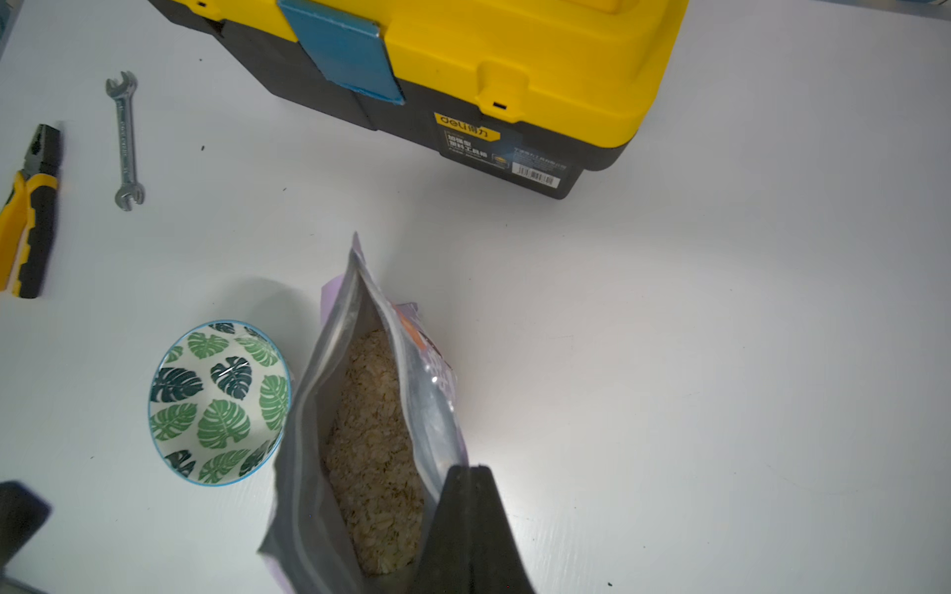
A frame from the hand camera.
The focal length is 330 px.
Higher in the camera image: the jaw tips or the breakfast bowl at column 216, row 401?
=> The breakfast bowl at column 216, row 401.
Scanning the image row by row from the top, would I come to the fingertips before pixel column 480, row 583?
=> Yes.
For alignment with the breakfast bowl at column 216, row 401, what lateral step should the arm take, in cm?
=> Left by 23.8 cm.
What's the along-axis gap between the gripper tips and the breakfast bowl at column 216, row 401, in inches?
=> 6.8 in.
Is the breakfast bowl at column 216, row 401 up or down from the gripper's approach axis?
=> Down.
